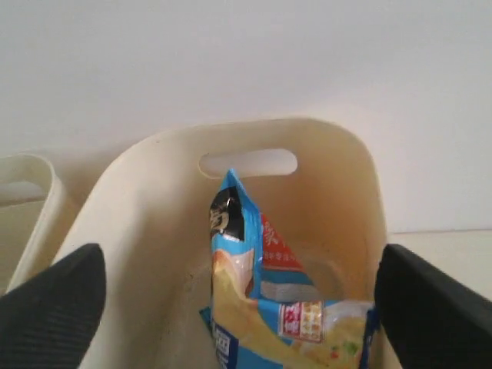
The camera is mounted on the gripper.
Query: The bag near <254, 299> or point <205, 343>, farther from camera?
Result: point <205, 343>
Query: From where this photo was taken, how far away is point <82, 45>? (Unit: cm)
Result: around 21.8 cm
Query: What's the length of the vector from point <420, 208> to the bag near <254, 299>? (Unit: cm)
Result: around 19.7 cm
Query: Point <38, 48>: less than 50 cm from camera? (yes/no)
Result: yes
